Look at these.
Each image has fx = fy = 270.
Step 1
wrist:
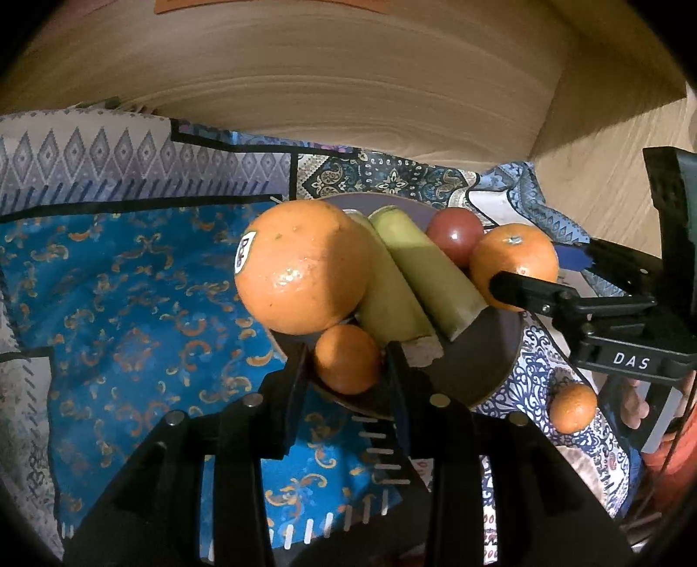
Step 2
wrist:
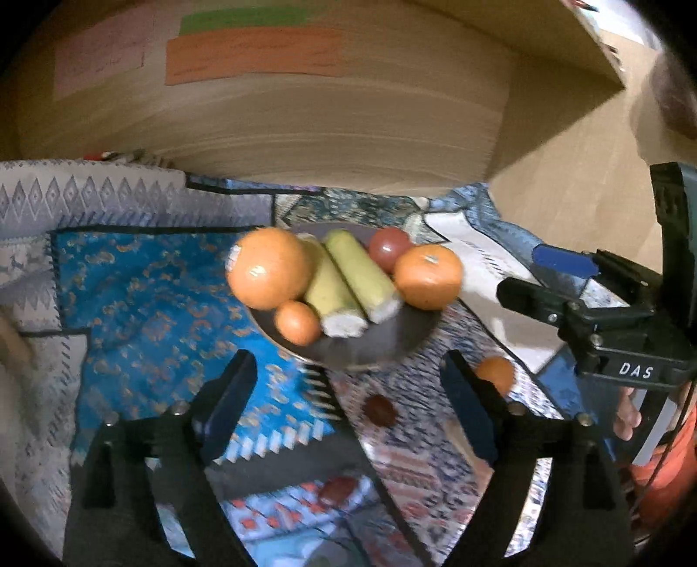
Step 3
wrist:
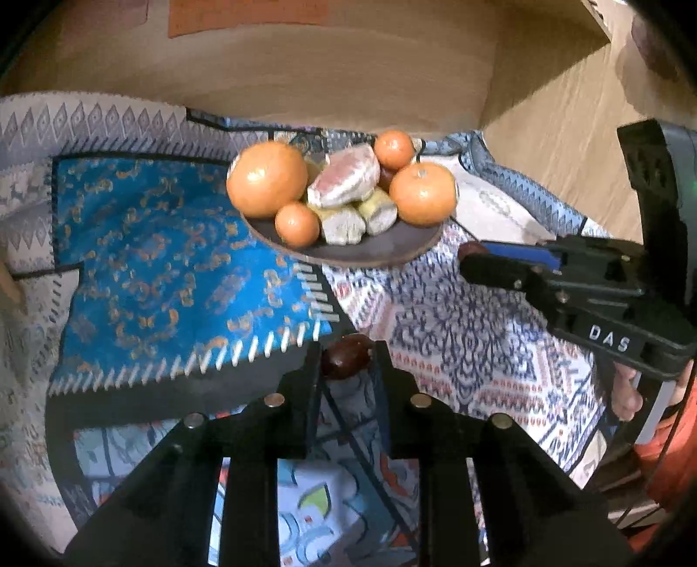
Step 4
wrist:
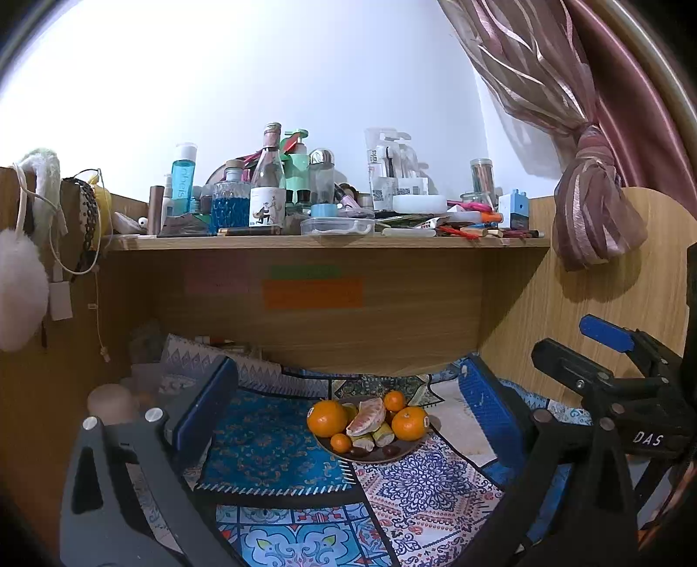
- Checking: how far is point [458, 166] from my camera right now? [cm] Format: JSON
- {"result_cm": 58.9}
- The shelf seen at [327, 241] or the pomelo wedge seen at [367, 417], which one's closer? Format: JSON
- {"result": "shelf"}
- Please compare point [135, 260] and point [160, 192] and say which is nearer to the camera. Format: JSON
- {"result": "point [160, 192]"}
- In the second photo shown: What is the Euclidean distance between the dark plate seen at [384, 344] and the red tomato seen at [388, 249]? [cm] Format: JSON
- {"result_cm": 9.5}
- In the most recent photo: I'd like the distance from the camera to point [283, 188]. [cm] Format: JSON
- {"result_cm": 34.7}
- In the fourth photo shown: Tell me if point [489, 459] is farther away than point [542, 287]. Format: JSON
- {"result": false}
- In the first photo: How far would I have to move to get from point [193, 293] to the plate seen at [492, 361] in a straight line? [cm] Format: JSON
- {"result_cm": 20.0}
